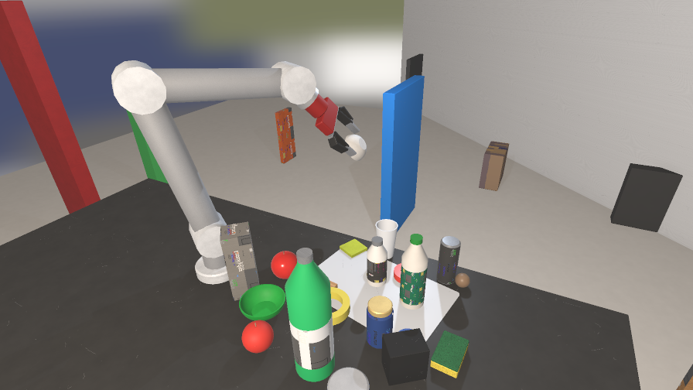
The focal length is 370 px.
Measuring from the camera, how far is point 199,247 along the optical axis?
1.000 metres

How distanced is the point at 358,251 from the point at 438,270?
0.260m

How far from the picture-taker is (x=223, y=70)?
2.955 ft

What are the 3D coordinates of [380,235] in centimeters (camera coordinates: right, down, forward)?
(10.0, 12.1, 110.7)

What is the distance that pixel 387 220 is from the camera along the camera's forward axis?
1.145 m

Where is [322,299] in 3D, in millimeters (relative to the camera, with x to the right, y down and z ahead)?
(-46, 195, 696)

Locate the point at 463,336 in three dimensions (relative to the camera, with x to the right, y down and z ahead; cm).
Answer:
(28.0, 33.9, 88.8)

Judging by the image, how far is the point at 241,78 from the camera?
914 mm

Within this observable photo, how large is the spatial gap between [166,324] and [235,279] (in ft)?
0.652

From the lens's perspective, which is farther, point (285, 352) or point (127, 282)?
point (127, 282)

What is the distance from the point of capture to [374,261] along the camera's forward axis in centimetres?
100.0

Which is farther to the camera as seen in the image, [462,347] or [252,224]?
[252,224]

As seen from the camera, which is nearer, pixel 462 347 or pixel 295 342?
pixel 295 342

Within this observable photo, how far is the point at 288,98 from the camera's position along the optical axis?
0.986 meters

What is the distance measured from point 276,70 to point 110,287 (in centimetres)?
77.9

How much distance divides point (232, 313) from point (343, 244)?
15.81 inches

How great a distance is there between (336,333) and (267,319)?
17.4 cm

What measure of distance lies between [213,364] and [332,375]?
28.3cm

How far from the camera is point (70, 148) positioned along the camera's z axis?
7.755 feet

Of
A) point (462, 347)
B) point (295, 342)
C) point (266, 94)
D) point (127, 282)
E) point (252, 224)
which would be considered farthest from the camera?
point (252, 224)

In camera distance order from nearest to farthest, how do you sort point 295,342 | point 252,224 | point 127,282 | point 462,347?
point 295,342
point 462,347
point 127,282
point 252,224

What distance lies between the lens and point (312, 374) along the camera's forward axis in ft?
2.569

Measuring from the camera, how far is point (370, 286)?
104.5 cm
